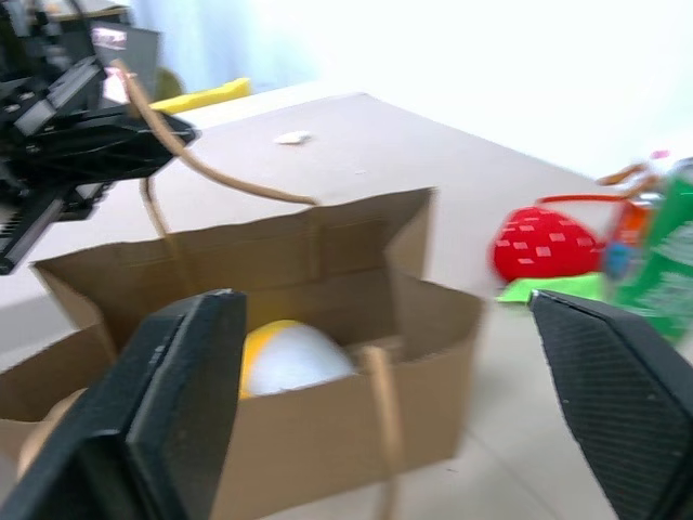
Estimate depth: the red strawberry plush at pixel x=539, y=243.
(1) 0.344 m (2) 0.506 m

1

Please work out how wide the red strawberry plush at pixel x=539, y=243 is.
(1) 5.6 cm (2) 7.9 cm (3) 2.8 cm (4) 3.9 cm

2

